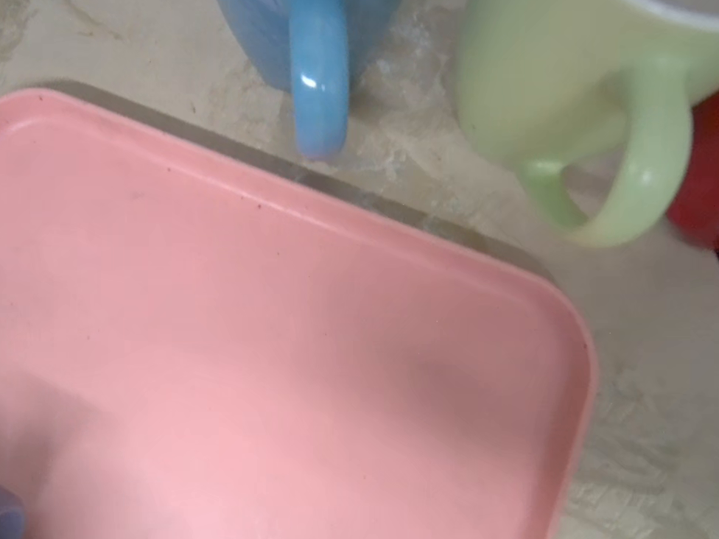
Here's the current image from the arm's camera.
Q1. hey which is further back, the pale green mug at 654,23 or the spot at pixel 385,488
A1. spot at pixel 385,488

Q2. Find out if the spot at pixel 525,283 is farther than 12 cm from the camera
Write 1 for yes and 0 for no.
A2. 1

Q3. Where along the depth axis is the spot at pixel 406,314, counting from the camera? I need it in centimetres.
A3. 20.3

